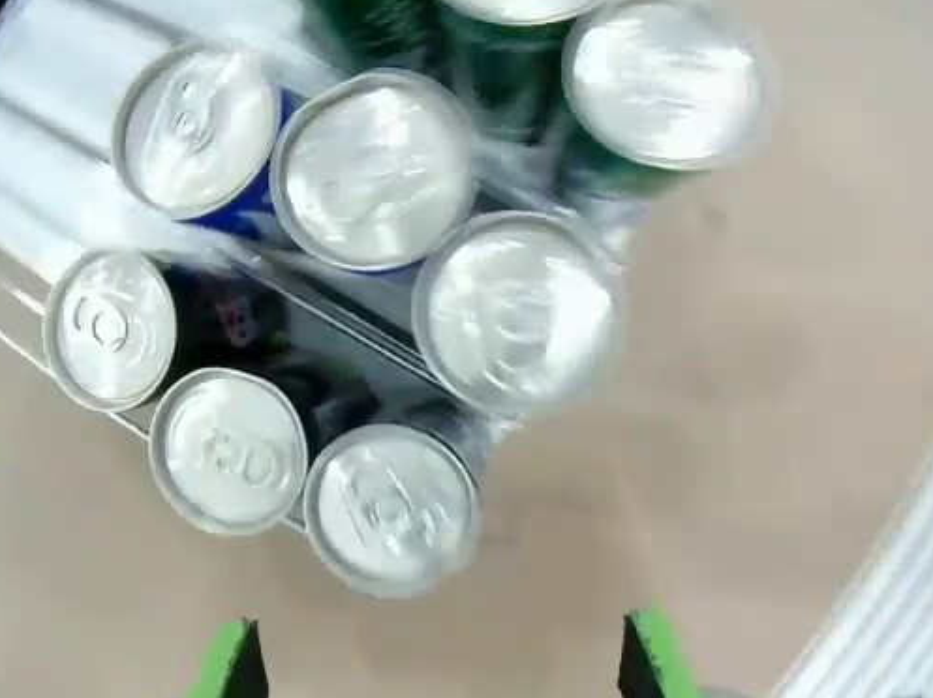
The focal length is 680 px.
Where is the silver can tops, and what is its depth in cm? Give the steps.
Position in the image: (393, 507)
Edge pixels: (303, 511), (477, 511)
Apparent span = 477 - 303 = 174 px
Real span ≈ 5.3 cm
Distance from the camera = focal length × real span / apparent span = 680 × 5.3 / 174 = 20.7 cm
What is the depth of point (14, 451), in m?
0.338
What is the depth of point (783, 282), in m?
0.299
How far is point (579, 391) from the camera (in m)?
0.174
